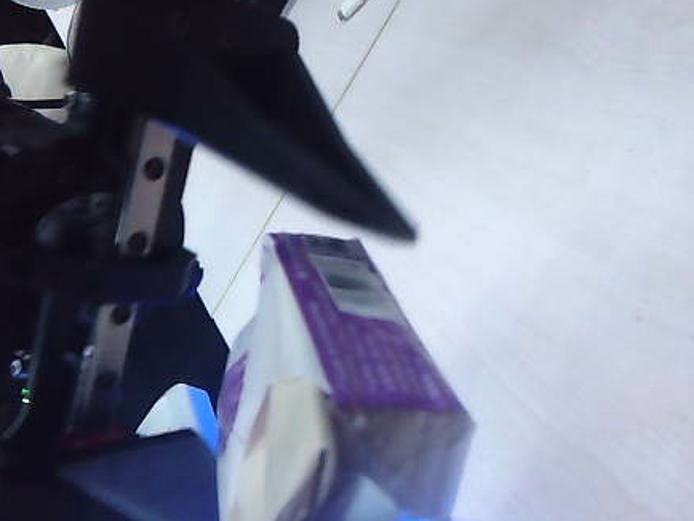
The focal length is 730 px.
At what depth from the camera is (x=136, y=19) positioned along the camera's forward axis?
160 millimetres

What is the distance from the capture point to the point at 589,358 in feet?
0.968

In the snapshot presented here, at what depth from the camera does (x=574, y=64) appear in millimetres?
367

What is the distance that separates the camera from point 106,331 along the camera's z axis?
19.3cm

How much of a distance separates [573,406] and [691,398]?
0.156 feet

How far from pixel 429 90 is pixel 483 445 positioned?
0.768ft

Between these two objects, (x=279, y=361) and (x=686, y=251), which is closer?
(x=279, y=361)

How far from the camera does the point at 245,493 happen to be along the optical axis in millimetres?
101

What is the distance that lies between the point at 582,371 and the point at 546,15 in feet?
0.681

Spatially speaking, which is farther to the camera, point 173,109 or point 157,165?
point 157,165

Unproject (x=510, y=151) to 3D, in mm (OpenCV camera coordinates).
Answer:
(85, -57, 378)

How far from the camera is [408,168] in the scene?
17.50 inches

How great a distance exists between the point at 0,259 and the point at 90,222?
0.88 inches

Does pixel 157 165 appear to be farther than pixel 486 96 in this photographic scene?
No

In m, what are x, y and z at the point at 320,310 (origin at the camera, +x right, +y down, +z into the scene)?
(-0.004, 0.009, 0.124)

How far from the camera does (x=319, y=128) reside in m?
0.170

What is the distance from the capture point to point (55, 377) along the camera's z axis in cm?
19.0
